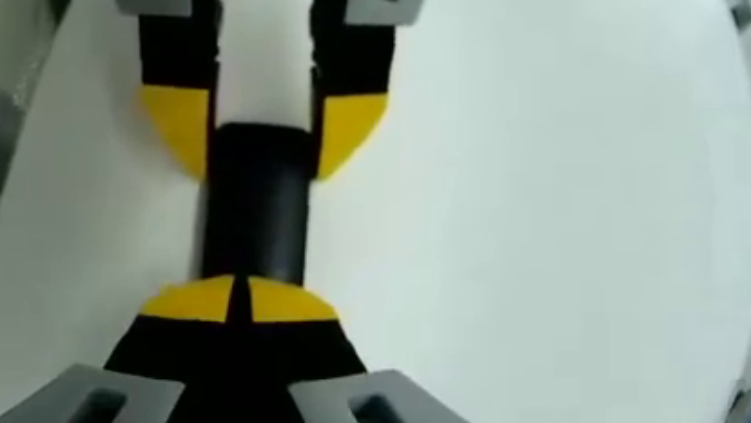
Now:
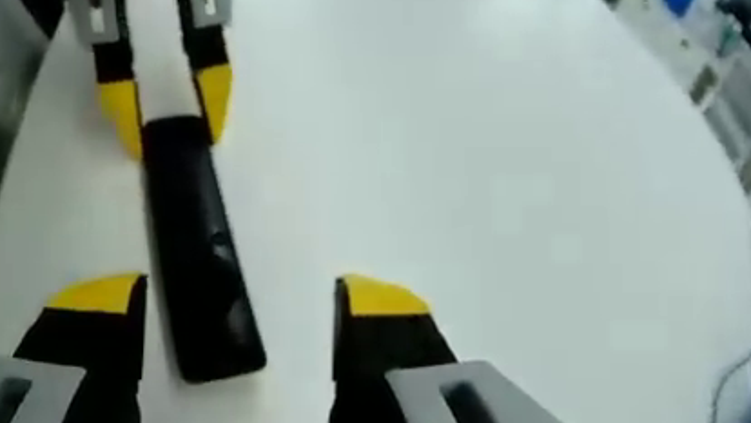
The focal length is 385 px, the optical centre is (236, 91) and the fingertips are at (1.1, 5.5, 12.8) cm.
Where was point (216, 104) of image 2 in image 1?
[344, 138]
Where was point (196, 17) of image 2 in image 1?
[354, 1]
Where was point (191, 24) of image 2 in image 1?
[339, 9]
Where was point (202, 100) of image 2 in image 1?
[319, 118]
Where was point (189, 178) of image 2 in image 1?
[261, 219]
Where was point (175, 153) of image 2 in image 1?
[253, 182]
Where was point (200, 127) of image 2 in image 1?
[304, 151]
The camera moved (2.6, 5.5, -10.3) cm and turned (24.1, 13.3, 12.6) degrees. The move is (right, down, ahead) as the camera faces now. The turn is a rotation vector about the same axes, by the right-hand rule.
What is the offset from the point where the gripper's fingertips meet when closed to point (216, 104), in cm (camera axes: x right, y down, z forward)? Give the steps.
Match in image 1: (344, 138)
Lens distortion: small
Corrected for the turn = (344, 138) rotated by (-24.1, -13.3, -12.6) degrees = (287, 297)
Disparity in y = 297 - 104 = 193 px
Pixels from centre = 297 - 91 = 206 px
Depth = (focal length * move down - pixels from centre * move ahead) / disparity = (385 * 5.5 - 206 * (-10.3)) / 193 = (2117.5 - (-2121.8)) / 193 = 4239.3 / 193 = 22.0 cm
Right of the camera = (x - centre x) * depth / focal length = (216 - 236) * 22.0 / 385 = -1.1 cm
Down from the camera = (y - centre y) * depth / focal length = (104 - 91) * 22.0 / 385 = 0.7 cm
From the fingertips = (right, down, depth) - fingertips = (-1.1, 0.7, 22.0) - (1.1, 5.5, 12.8) = (-2.2, -4.8, 9.2) cm
Would closing now pinch that exact spot? no
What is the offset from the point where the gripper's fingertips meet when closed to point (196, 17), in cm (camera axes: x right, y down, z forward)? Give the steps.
Match in image 1: (354, 1)
Lens distortion: small
Corrected for the turn = (354, 1) rotated by (-24.1, -13.3, -12.6) degrees = (256, 152)
Disparity in y = 152 - 17 = 135 px
Pixels from centre = 152 - 91 = 61 px
Depth = (focal length * move down - pixels from centre * move ahead) / disparity = (385 * 5.5 - 61 * (-10.3)) / 135 = (2117.5 - (-628.3)) / 135 = 2745.8 / 135 = 20.3 cm
Right of the camera = (x - centre x) * depth / focal length = (196 - 236) * 20.3 / 385 = -2.1 cm
Down from the camera = (y - centre y) * depth / focal length = (17 - 91) * 20.3 / 385 = -3.9 cm
From the fingertips = (right, down, depth) - fingertips = (-2.1, -3.9, 20.3) - (1.1, 5.5, 12.8) = (-3.2, -9.4, 7.5) cm
Would closing now pinch that exact spot? no
